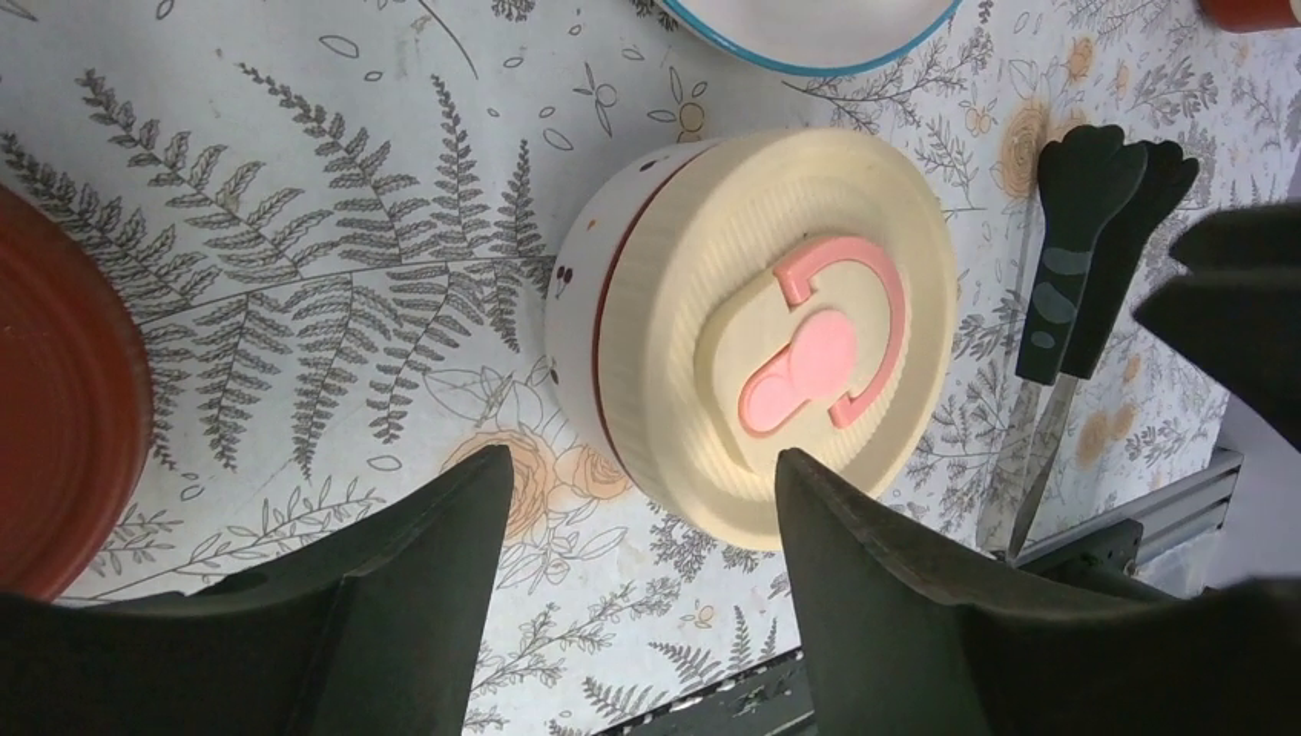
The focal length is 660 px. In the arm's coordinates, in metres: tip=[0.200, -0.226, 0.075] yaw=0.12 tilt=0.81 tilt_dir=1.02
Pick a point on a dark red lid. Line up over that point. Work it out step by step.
Dark red lid: at (74, 367)
Where the gripper would land: (599, 431)
Offset right in the picture ~ -0.103 m
Offset up in the picture ~ 0.024 m
Picture right, in the arm's axes = (cos(yaw), sin(yaw)) = (cos(0.12), sin(0.12)) = (0.993, 0.120)
Picture up, in the arm's axes = (-sin(yaw), cos(yaw)) = (-0.120, 0.993)
Move = offset right * picture right + offset up * picture up = -0.103 * (0.993, 0.120) + 0.024 * (-0.120, 0.993) = (-0.105, 0.011) m
Target = tip + move = (0.200, -0.226) + (-0.105, 0.011) = (0.095, -0.215) m
Length of the move = sqrt((-0.105)**2 + 0.011**2) = 0.106 m
Already lined up (within 0.02 m)? 0.106 >= 0.02, so no
